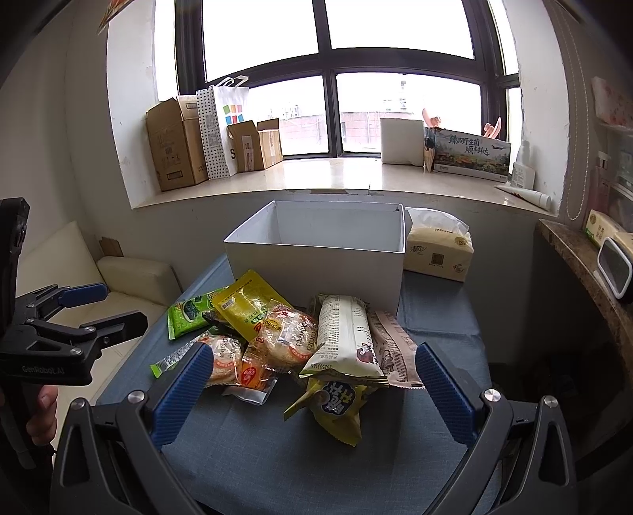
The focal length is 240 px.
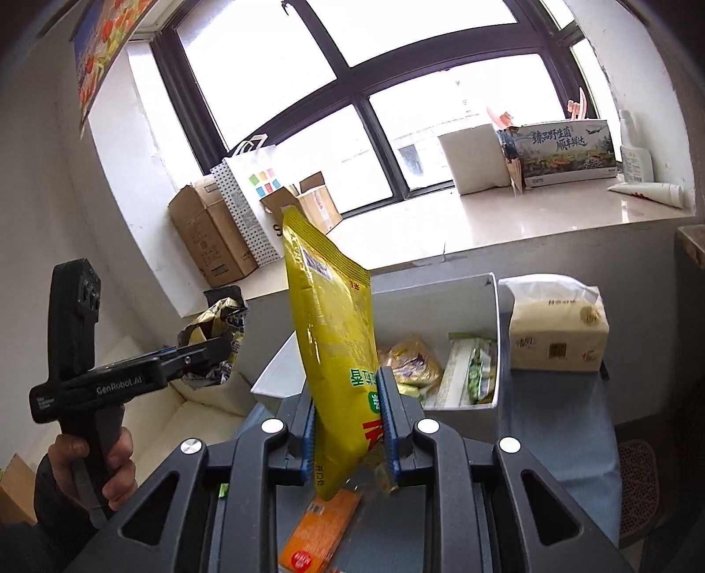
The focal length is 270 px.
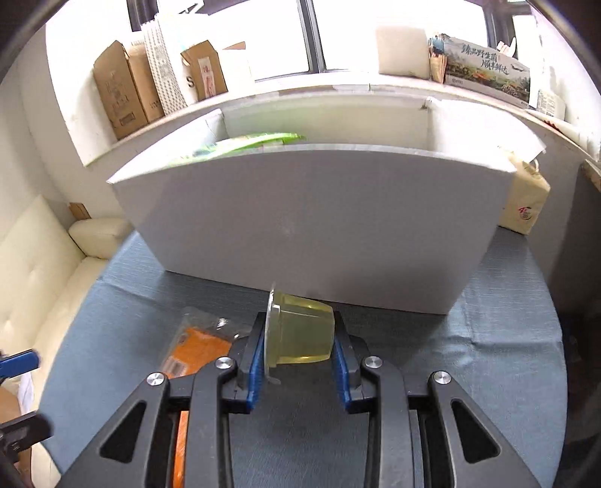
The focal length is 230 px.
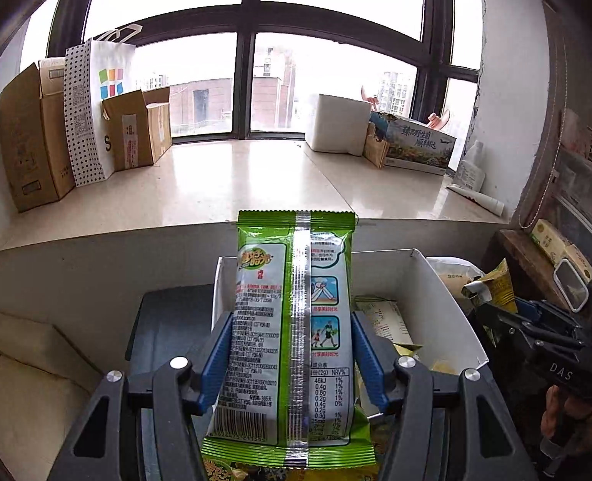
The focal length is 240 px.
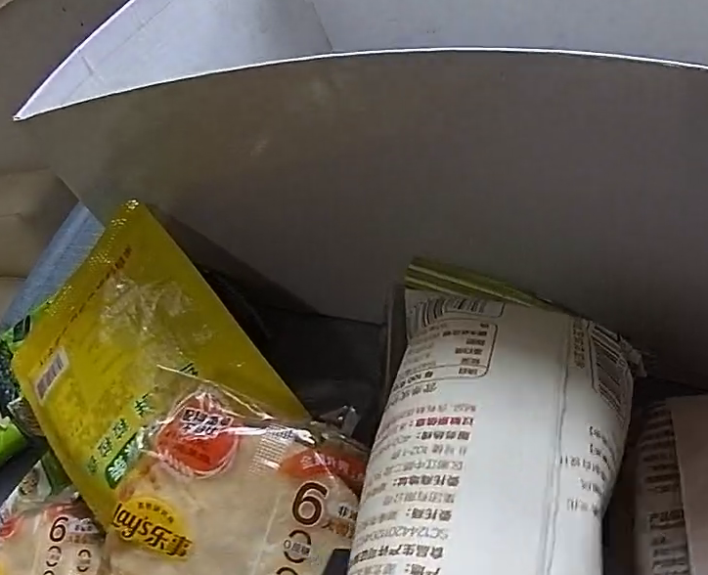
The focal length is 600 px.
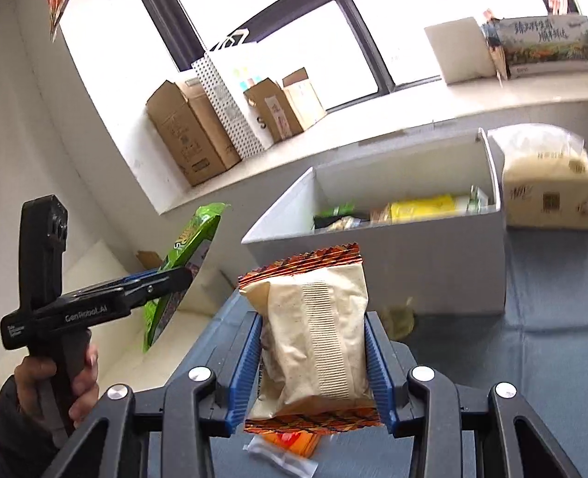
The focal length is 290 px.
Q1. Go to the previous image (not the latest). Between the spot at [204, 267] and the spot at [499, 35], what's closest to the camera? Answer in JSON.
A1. {"result": "spot at [204, 267]"}

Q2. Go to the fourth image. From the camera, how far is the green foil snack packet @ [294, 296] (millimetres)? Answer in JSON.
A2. {"result_mm": 108}

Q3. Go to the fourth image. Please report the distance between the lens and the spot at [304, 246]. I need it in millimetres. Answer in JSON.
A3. {"result_mm": 127}

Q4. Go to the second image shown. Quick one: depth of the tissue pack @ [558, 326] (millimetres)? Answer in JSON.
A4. {"result_mm": 243}

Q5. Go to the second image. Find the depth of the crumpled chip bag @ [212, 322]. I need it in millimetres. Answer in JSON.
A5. {"result_mm": 194}

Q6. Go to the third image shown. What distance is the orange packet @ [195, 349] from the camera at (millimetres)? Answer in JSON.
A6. {"result_mm": 149}

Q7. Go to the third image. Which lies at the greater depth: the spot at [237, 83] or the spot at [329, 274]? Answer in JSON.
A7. {"result": "spot at [237, 83]"}

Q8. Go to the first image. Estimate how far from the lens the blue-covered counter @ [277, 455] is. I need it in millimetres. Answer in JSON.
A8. {"result_mm": 213}

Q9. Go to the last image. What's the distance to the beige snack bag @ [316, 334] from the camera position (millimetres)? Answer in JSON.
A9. {"result_mm": 103}

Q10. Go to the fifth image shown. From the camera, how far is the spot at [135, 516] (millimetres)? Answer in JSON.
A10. {"result_mm": 141}

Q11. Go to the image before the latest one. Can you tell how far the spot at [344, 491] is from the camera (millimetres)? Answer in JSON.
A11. {"result_mm": 144}

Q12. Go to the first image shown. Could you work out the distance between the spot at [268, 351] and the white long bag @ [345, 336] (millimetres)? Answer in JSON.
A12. {"result_mm": 102}

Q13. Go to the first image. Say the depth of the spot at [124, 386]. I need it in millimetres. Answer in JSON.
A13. {"result_mm": 278}

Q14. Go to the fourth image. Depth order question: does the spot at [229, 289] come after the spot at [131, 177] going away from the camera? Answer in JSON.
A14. {"result": false}

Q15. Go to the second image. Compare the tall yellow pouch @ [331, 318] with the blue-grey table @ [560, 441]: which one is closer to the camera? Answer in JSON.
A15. {"result": "tall yellow pouch"}

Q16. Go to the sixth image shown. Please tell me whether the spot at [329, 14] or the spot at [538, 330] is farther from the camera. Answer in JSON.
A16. {"result": "spot at [329, 14]"}

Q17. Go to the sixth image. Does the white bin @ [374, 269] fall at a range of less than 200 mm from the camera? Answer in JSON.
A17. {"result": false}

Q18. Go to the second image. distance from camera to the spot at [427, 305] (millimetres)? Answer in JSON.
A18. {"result_mm": 382}

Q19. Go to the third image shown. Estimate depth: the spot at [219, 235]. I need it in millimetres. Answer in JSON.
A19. {"result_mm": 157}

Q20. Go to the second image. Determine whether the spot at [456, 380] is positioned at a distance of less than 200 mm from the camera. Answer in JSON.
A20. {"result": false}

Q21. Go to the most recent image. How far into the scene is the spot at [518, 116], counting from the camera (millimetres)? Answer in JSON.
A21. {"result_mm": 303}

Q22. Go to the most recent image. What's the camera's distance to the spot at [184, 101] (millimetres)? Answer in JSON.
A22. {"result_mm": 807}

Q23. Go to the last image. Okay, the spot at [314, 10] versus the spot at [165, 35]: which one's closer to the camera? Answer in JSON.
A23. {"result": "spot at [314, 10]"}

